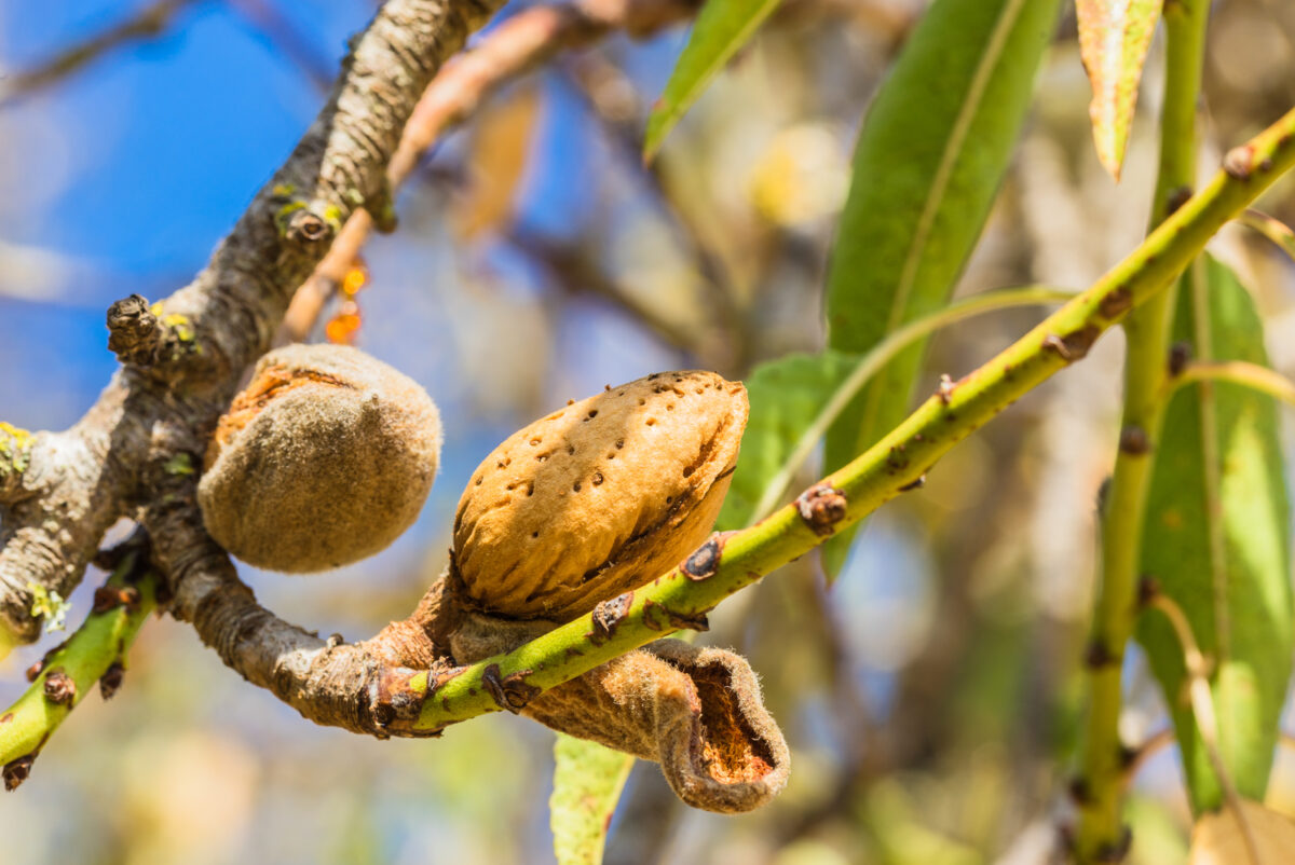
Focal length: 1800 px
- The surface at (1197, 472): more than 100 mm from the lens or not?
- Yes
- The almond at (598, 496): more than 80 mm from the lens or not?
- Yes
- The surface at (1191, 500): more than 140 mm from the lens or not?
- Yes
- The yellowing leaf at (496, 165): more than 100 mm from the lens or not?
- Yes
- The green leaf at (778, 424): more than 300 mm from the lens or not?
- No
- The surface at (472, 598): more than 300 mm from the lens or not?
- No
